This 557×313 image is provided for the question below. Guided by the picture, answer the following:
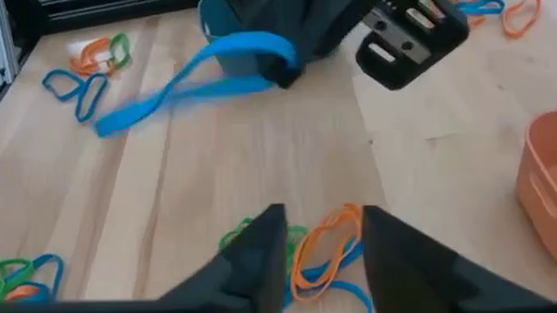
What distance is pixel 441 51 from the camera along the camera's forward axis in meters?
0.202

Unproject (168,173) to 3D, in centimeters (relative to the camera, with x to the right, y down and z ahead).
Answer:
(-9.9, 1.5, 35.0)

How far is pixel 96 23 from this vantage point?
1.819ft

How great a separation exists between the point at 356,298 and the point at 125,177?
0.756 ft

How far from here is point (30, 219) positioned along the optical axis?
342 mm

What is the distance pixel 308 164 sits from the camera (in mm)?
330

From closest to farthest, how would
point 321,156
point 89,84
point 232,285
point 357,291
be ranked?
point 232,285 → point 357,291 → point 321,156 → point 89,84

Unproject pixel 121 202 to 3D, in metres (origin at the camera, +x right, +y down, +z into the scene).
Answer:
(-0.137, 0.040, 0.337)

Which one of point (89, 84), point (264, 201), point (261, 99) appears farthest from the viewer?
point (89, 84)

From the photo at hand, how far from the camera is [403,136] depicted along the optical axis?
33.2 cm

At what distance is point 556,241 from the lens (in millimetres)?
231

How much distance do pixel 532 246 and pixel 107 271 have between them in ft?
1.009

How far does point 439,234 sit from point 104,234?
26.2 cm

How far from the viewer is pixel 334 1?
0.157 metres

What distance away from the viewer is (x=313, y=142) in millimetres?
346

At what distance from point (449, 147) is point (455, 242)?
3.48 inches

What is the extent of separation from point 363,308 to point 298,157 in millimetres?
138

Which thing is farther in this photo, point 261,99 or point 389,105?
point 261,99

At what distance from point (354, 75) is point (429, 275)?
0.350m

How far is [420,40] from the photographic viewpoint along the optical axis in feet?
0.664

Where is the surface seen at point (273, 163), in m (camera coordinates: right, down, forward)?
(-0.004, 0.006, 0.337)

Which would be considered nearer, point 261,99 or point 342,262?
point 342,262

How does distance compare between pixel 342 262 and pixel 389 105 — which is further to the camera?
pixel 389 105
